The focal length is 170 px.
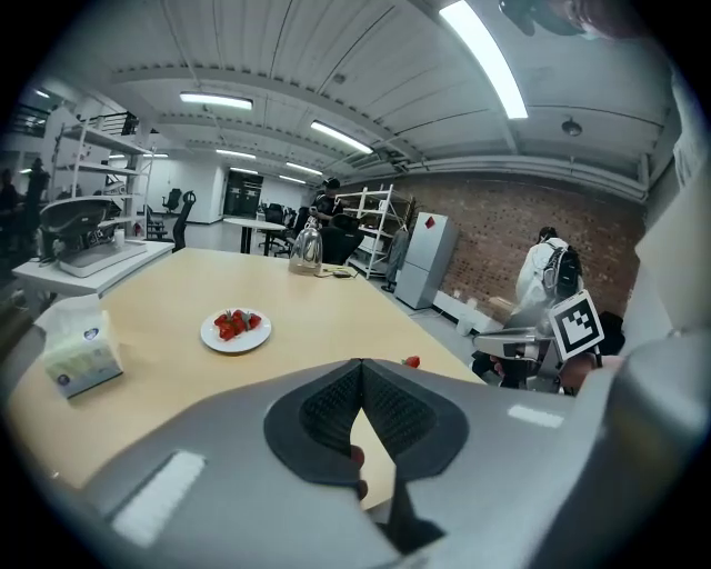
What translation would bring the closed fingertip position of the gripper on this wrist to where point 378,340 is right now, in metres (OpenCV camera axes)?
(0.046, 0.108, 0.318)

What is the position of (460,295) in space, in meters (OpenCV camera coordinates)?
(1.675, 0.249, 2.492)

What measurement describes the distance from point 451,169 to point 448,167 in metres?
0.07

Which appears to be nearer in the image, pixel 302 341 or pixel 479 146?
pixel 302 341

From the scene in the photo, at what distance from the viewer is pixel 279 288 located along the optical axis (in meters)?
0.56

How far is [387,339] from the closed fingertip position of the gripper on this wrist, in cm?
35.6

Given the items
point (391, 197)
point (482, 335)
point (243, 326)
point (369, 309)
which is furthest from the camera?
point (391, 197)

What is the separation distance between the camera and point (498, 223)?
78.18 inches

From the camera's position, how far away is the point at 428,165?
2540 millimetres

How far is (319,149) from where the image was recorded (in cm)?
348.5

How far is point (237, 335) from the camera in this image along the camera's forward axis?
29.4cm

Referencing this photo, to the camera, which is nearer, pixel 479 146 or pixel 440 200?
pixel 479 146

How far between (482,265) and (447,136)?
213.7 centimetres

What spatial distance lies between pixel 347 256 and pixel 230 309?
1351mm

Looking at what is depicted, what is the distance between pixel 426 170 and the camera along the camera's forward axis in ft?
8.99

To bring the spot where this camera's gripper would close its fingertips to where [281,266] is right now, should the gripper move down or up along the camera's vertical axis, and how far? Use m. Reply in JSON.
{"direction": "up", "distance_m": 0.121}

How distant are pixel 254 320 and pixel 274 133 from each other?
4551 millimetres

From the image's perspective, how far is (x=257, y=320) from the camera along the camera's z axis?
1.112 feet

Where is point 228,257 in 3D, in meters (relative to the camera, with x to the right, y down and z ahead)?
(-0.631, -0.110, 0.693)

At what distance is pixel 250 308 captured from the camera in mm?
403

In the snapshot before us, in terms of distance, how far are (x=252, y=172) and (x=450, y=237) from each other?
241.75 inches

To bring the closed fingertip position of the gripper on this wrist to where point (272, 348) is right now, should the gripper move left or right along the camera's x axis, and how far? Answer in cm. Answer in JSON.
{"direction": "left", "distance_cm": 18.1}

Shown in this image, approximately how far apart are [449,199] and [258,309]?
328.3cm

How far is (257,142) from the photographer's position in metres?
3.42

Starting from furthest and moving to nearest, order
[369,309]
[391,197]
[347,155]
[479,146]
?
[347,155] → [391,197] → [479,146] → [369,309]

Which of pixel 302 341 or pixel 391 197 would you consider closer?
pixel 302 341

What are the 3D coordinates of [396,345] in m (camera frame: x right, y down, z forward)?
(0.102, 0.175, 0.426)
